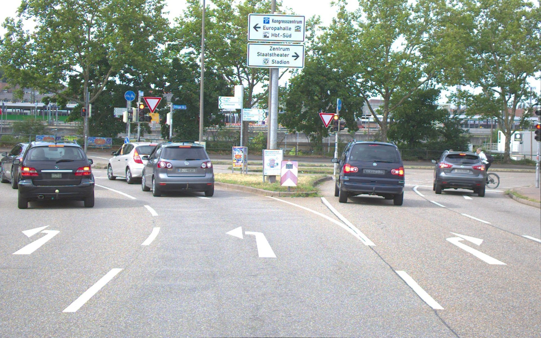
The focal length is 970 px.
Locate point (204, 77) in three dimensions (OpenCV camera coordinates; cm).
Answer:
(-476, -653, 7170)

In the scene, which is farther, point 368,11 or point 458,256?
point 368,11

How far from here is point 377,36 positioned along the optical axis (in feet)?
236

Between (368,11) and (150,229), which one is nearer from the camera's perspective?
(150,229)

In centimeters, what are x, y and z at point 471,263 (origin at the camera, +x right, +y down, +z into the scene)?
(278, 133, 1321)

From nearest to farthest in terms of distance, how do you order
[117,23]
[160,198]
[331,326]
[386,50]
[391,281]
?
1. [331,326]
2. [391,281]
3. [160,198]
4. [117,23]
5. [386,50]

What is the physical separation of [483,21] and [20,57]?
1449 inches

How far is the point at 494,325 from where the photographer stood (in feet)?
27.9

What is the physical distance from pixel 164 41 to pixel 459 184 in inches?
1417

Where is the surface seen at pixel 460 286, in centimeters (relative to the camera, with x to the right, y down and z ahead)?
(216, 136, 1087)

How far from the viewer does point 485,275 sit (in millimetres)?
11886

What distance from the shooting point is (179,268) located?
1184cm

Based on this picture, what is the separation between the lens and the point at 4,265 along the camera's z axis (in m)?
11.8

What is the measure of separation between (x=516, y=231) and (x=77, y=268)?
1025 centimetres

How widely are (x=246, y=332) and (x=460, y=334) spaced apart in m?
1.78

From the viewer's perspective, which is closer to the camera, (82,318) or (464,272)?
(82,318)

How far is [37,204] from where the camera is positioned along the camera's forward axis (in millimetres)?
23171

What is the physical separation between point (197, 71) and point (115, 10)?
23.1 feet

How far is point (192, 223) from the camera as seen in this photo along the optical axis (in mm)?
18406

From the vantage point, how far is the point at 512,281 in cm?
1145

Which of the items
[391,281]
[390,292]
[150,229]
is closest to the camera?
[390,292]

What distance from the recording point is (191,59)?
72088 millimetres

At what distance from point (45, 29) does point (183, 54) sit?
39.2ft
